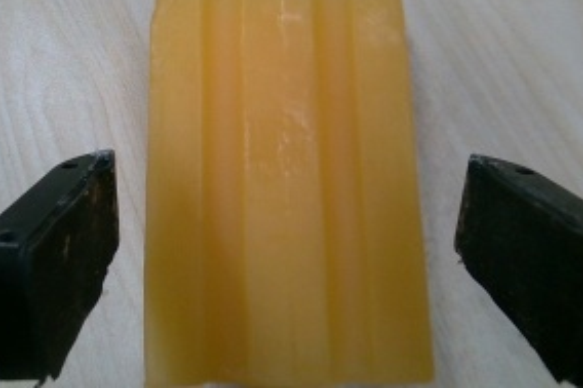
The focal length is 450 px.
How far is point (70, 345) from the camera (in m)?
0.074
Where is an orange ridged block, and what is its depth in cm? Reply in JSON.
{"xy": [286, 173], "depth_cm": 11.5}
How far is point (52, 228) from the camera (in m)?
0.068
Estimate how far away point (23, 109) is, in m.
0.152
